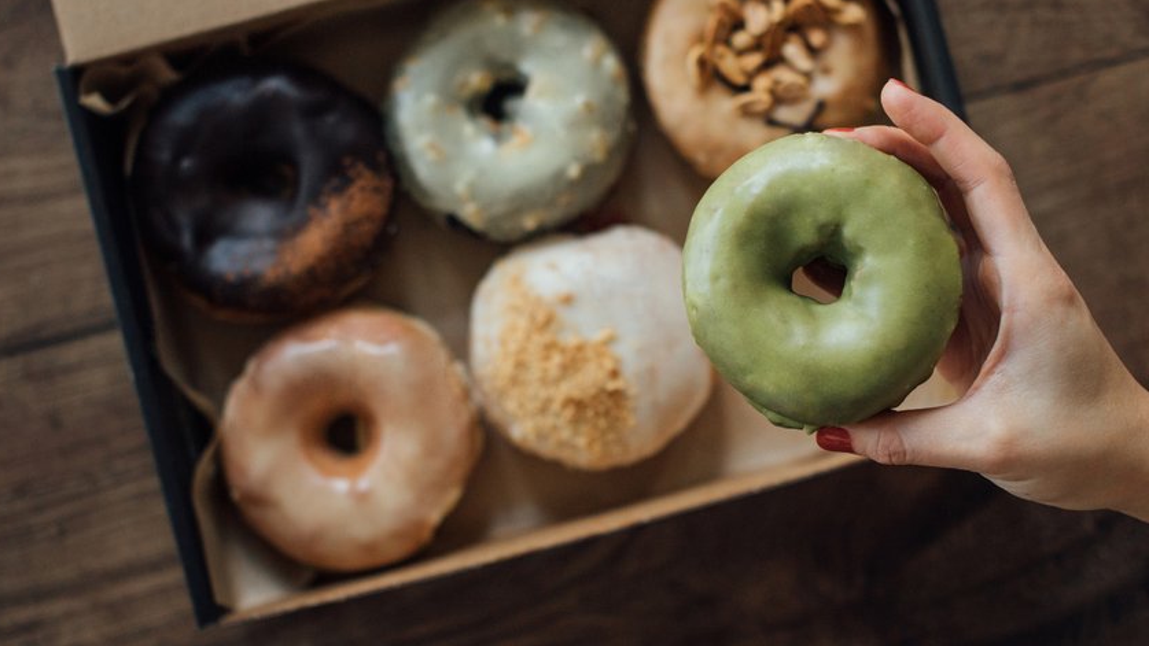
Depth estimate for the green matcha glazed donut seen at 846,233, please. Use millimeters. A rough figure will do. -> 439 mm
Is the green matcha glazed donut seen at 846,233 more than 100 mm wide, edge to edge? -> No
